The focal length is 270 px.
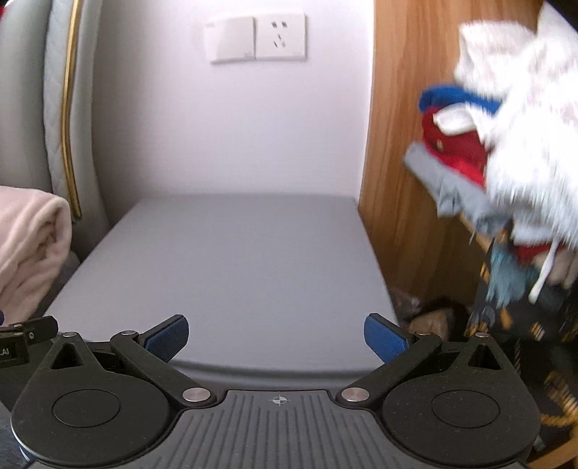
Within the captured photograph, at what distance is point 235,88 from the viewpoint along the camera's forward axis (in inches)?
17.98

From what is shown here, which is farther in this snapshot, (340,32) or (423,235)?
(423,235)

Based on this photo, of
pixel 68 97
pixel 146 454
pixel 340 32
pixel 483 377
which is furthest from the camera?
pixel 340 32

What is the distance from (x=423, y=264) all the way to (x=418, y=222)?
0.132 m

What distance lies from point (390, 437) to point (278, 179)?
21.47 inches

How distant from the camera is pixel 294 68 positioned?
1.421 feet

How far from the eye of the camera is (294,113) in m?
0.484

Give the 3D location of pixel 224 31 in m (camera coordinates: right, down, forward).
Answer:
(-0.110, -0.378, 0.390)

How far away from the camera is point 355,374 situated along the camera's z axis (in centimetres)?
25.4

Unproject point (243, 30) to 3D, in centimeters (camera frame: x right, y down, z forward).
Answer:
(-7.4, -37.5, 39.0)

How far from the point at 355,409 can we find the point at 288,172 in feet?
1.732

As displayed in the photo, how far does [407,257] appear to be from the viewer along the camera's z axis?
62.7 centimetres

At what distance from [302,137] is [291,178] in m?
0.090

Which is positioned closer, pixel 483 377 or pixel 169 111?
pixel 483 377

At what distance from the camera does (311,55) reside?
16.41 inches

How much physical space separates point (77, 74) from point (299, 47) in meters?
0.386

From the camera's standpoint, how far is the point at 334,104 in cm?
46.9

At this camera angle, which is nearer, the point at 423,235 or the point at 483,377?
the point at 483,377

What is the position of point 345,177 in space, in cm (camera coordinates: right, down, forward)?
(11.8, -11.8, 55.0)

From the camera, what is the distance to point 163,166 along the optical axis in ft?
1.791

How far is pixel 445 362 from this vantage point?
75mm

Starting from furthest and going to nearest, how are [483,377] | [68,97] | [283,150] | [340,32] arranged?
[283,150], [340,32], [68,97], [483,377]

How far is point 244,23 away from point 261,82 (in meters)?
0.127
